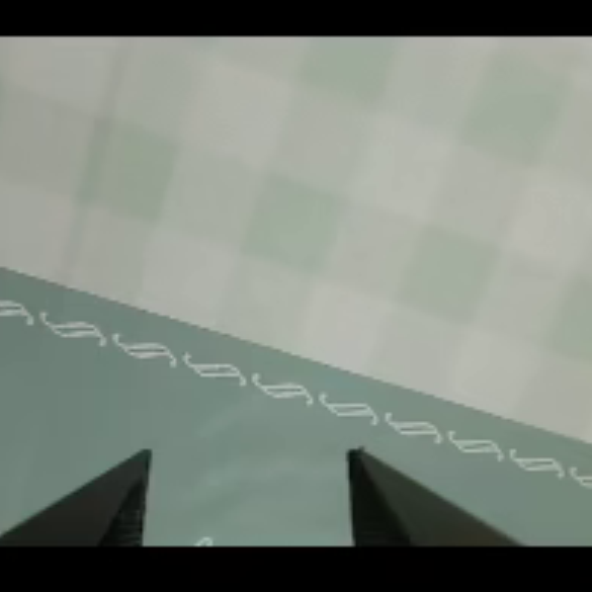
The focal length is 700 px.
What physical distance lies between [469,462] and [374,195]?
153mm

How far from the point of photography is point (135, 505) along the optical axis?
169 mm

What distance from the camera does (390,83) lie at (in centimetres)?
32.7

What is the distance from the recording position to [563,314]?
1.198ft

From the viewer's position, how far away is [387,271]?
0.347 meters

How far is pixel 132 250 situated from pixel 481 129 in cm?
17.4

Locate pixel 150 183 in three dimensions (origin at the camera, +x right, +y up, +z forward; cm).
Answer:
(-6.7, 5.2, 32.1)

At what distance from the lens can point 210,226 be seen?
32.9 centimetres

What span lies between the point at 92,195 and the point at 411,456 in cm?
21.1

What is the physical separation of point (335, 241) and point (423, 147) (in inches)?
2.34

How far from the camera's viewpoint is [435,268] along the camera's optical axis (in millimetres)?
350

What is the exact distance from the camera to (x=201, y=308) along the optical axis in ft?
1.108

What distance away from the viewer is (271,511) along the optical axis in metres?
0.369

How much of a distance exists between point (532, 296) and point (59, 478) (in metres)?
0.258

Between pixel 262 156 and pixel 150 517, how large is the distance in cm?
19.4

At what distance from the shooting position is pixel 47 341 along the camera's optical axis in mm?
327

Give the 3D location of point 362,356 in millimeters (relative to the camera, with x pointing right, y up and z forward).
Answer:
(34, -31, 355)

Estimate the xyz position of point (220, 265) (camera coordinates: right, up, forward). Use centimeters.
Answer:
(-3.7, 1.5, 33.4)
